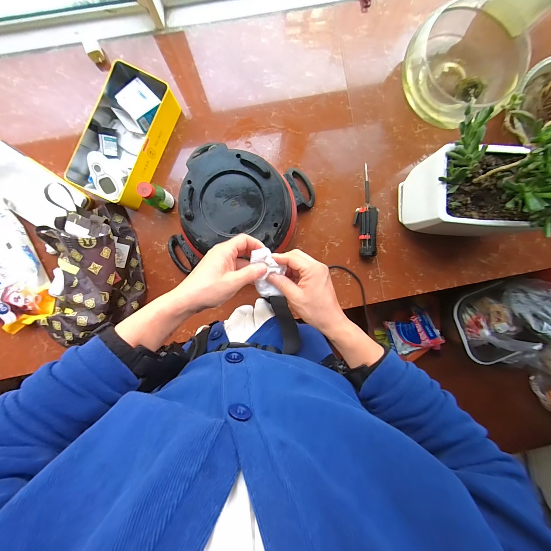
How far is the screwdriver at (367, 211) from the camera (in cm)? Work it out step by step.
Edge pixels: (367, 164), (362, 258)
Real size parallel to the image plane ≈ 22.1 cm
Size in the image = √((367 - 362)² + (258 - 164)²) = 94 px
Focal length ≈ 250 px
Depth = focal length × real size / size in the image = 250 × 22.1 / 94 = 58.8 cm
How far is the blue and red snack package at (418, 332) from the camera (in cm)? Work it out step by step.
Edge pixels: (392, 347), (439, 330)
Real size parallel to the image plane ≈ 17.2 cm
Size in the image = √((439 - 392)² + (347 - 330)²) = 50 px
Depth = focal length × real size / size in the image = 250 × 17.2 / 50 = 86.0 cm
